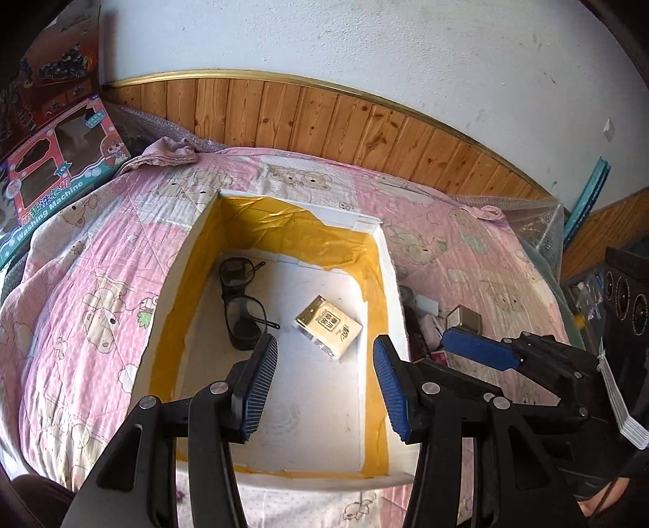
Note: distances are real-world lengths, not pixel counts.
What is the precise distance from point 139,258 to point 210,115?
43.6 cm

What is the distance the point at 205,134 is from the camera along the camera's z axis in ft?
1.806

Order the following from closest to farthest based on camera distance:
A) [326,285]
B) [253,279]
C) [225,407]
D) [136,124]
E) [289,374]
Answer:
[225,407] < [289,374] < [253,279] < [326,285] < [136,124]

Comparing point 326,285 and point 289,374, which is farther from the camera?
point 326,285

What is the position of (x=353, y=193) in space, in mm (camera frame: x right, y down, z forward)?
(73, -202, 591)

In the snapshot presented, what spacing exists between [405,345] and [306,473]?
0.183m

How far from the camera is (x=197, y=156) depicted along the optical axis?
0.552 m

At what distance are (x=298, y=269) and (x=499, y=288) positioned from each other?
495 mm

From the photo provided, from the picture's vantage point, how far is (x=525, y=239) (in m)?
0.784

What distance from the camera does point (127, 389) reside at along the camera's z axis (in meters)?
0.210

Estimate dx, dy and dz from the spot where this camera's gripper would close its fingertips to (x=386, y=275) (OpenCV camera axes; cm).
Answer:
(7.1, -3.5, 14.8)

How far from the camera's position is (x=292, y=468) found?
214 mm

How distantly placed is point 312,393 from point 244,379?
22.4cm

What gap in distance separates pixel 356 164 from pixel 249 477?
2.339 ft

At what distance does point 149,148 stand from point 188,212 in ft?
0.829

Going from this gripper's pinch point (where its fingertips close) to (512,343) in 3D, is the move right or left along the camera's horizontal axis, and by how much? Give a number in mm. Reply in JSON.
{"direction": "right", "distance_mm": 132}

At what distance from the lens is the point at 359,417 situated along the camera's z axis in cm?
27.1

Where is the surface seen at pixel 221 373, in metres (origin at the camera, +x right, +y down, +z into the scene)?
(-0.123, 0.117, 0.265)

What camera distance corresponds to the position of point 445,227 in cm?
61.3

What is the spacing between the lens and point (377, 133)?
1.899ft

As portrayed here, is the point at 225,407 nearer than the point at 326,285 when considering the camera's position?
Yes

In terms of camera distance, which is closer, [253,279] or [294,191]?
[253,279]

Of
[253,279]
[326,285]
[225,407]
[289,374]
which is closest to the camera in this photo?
[225,407]

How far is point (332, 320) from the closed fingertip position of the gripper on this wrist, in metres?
0.193

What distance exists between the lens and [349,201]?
0.560 metres

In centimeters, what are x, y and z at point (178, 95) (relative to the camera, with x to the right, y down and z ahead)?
(-38.4, -47.4, 44.4)

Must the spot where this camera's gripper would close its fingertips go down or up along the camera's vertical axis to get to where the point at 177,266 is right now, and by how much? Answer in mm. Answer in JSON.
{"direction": "up", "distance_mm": 43}
